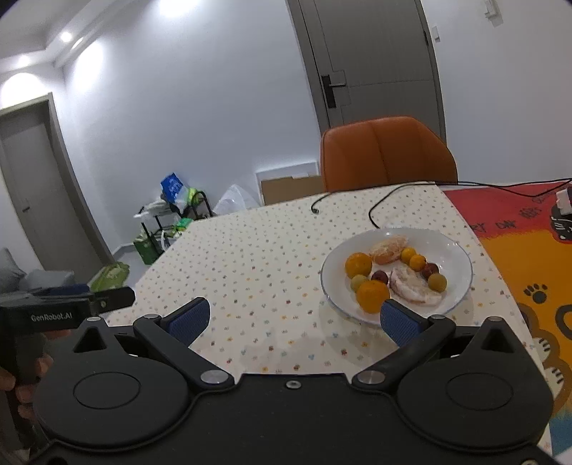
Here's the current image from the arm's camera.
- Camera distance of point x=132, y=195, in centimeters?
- about 217.7 centimeters
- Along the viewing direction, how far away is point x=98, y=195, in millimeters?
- about 2234 millimeters
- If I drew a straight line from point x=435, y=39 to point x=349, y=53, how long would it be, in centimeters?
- about 59.5 centimeters
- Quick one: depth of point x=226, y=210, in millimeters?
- about 1853 millimeters
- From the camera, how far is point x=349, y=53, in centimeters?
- about 140.5 centimeters
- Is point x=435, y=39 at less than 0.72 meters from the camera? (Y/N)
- N
